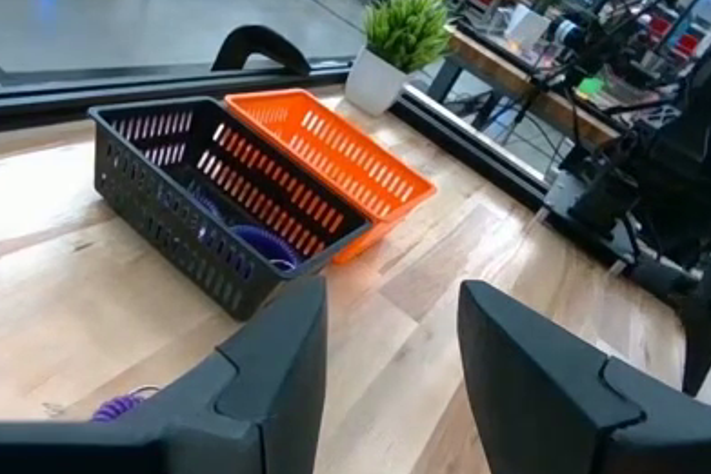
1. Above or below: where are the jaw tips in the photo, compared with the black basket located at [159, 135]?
Below.
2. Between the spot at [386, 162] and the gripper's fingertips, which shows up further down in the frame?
The gripper's fingertips.
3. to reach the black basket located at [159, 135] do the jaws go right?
No.
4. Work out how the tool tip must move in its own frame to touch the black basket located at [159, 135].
Left by 14.1 centimeters, down by 3.4 centimeters and forward by 29.1 centimeters.
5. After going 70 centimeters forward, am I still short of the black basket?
No.
